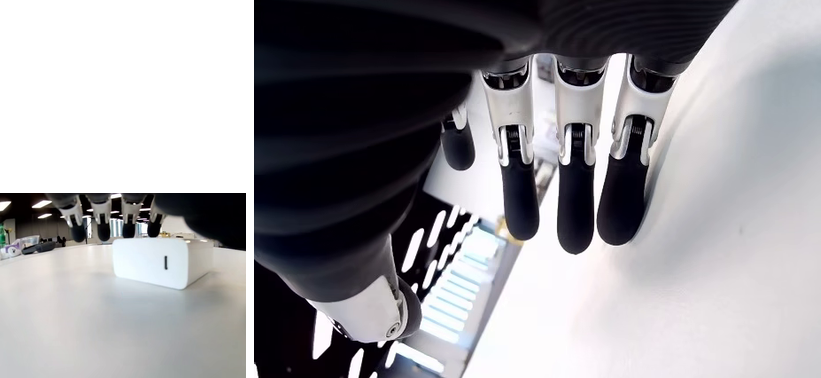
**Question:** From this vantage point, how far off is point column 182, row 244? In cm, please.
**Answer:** 8.7 cm

